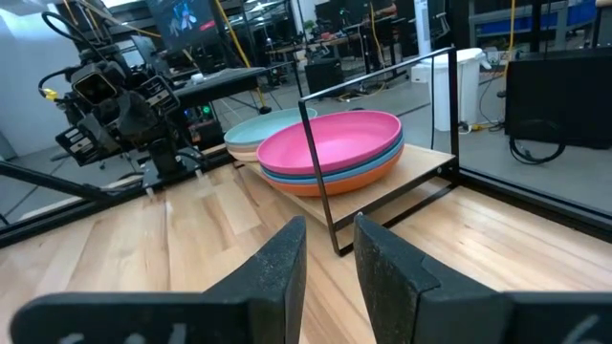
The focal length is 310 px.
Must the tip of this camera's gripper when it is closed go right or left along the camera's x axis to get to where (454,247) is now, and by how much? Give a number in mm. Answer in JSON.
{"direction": "right", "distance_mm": 146}

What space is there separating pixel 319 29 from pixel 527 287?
14.764ft

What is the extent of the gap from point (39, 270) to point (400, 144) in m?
0.574

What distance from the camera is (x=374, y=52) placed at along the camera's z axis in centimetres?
428.0

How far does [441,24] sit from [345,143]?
4.649 meters

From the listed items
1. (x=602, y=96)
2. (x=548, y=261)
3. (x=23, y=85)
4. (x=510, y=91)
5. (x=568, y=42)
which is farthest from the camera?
(x=23, y=85)

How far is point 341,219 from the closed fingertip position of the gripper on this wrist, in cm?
23.5

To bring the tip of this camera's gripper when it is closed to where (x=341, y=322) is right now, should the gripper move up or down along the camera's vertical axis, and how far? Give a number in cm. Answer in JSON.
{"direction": "down", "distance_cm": 11.5}

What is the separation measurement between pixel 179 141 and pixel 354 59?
415.4 centimetres

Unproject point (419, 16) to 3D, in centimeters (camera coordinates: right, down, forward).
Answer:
(148.1, -205.2, 401.2)

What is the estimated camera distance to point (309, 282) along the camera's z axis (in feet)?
1.080

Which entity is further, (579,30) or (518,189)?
(579,30)

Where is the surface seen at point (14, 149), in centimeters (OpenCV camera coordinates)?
(-384.2, -31.8, 404.2)

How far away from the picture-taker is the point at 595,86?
1705 mm

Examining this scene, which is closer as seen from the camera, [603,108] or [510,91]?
[603,108]

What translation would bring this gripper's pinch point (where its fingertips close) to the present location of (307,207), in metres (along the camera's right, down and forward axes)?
(-0.009, 0.023, 0.267)

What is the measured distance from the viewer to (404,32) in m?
4.332

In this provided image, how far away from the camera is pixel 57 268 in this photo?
1.564 feet

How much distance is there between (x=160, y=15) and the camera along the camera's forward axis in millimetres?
1423

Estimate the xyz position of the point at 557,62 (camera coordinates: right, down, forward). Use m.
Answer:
(1.453, -0.643, 1.770)

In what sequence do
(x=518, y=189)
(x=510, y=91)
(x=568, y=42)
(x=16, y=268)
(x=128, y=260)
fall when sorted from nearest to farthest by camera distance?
(x=518, y=189)
(x=128, y=260)
(x=16, y=268)
(x=510, y=91)
(x=568, y=42)

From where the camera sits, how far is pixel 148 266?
42.5cm

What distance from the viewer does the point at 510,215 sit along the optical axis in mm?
347

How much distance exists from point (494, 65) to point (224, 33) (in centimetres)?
267.6

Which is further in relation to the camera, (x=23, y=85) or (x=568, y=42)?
(x=23, y=85)

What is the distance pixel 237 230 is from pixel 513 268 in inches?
13.38
